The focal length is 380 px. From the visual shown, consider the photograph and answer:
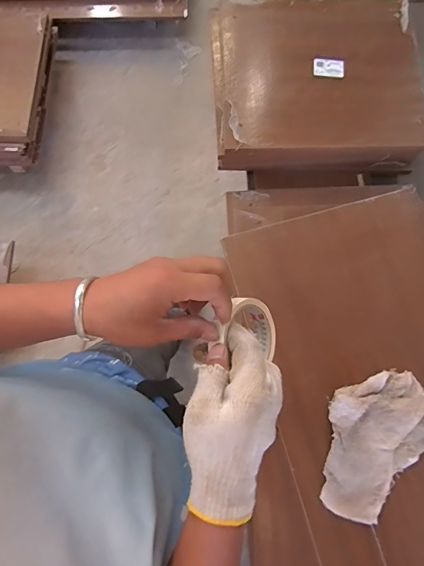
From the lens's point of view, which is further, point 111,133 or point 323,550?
point 111,133

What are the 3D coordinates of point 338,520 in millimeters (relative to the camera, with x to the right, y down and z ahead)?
(196, 366, 599)

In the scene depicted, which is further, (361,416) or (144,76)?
(144,76)

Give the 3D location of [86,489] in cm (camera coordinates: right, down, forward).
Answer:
(-9.5, 15.6, 29.7)

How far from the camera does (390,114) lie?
0.734 m

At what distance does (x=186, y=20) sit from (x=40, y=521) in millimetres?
1901

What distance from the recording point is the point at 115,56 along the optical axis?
5.393 feet

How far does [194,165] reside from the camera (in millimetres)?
1522

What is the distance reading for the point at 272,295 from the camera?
2.300 feet

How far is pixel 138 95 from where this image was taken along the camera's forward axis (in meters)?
1.629

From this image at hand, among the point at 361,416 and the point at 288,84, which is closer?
the point at 361,416

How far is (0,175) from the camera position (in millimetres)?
1494

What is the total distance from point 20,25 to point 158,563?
1734mm

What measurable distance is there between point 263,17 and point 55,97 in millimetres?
1121

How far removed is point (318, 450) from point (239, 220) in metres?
0.423

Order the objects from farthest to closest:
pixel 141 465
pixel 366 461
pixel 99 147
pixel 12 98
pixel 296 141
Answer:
pixel 99 147 > pixel 12 98 > pixel 296 141 > pixel 366 461 > pixel 141 465

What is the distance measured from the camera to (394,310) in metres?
0.655

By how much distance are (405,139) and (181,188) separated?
93.5 cm

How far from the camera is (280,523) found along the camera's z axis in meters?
0.615

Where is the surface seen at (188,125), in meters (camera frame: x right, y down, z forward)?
(-0.097, -0.664, 1.578)

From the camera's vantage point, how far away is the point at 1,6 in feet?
4.961

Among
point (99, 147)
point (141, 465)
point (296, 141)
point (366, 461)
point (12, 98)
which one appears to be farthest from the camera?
point (99, 147)

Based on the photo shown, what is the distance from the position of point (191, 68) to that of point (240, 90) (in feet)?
3.455
